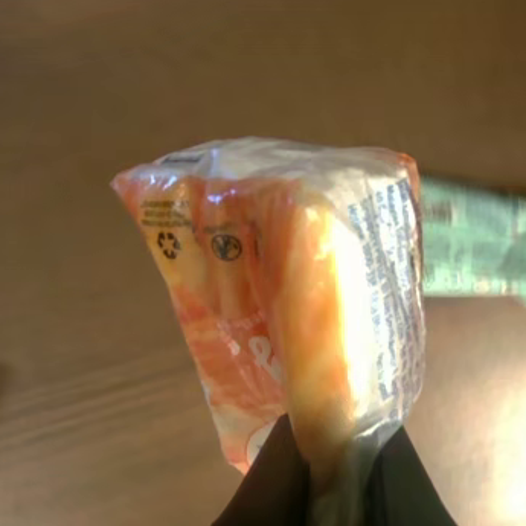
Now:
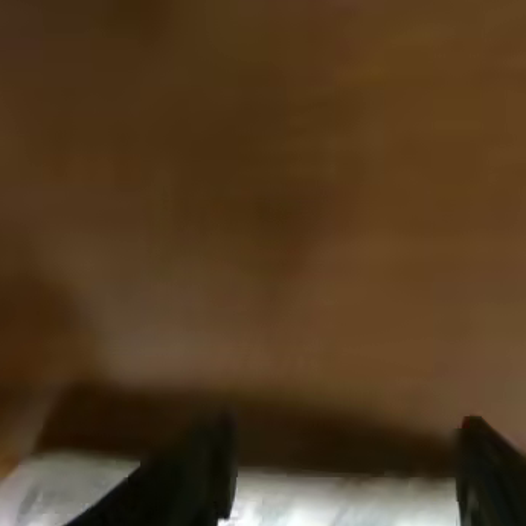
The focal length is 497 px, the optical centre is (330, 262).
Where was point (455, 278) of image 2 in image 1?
[133, 225]
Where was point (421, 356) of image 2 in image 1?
[128, 265]
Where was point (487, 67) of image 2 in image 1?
[119, 123]
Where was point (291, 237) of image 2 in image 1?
[46, 226]
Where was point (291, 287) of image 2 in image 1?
[54, 251]
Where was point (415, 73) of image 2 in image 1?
[85, 132]
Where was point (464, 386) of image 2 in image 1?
[152, 273]
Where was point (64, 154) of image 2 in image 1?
out of view
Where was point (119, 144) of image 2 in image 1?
out of view
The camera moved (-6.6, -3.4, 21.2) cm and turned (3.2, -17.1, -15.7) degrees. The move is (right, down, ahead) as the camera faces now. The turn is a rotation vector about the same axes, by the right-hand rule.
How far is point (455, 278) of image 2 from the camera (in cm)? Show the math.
In image 1: (133, 225)
Lens distortion: small
Without the rotation = (133, 225) rotated by (-3.2, 17.1, 15.7) degrees = (302, 225)
Parallax in x = 302 - 455 = -153 px
Pixels from centre = 302 - 330 = -28 px
Depth = (focal length × move right - pixels from centre × move ahead) / parallax = (497 × (-6.6) - (-28) × 21.2) / (-153) = (-3280.2 - (-593.6)) / (-153) = -2686.6 / (-153) = 17.6 cm
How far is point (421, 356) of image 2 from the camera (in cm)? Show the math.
In image 1: (128, 265)
Lens distortion: small
Without the rotation = (128, 265) rotated by (-3.2, 17.1, 15.7) degrees = (287, 260)
Parallax in x = 287 - 421 = -134 px
Pixels from centre = 287 - 330 = -43 px
Depth = (focal length × move right - pixels from centre × move ahead) / parallax = (497 × (-6.6) - (-43) × 21.2) / (-134) = (-3280.2 - (-911.6)) / (-134) = -2368.6 / (-134) = 17.7 cm
